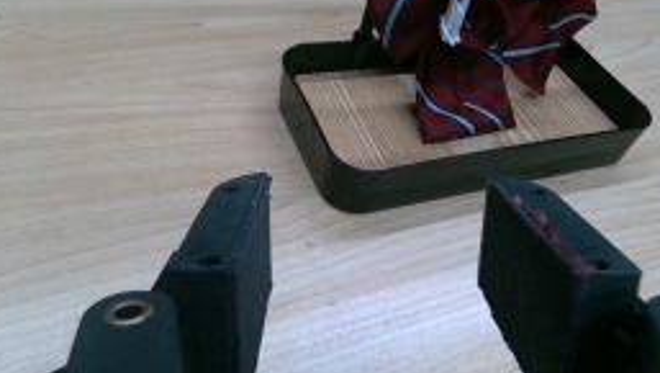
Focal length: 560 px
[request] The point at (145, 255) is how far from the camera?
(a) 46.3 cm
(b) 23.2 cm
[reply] (b)
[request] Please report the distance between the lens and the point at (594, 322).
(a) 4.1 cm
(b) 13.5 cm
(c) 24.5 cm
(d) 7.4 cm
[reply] (d)
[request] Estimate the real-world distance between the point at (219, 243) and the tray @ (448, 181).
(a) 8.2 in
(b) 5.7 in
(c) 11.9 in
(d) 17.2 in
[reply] (a)
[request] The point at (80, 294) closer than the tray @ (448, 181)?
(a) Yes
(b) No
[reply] (a)
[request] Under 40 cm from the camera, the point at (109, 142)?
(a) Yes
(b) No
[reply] (a)
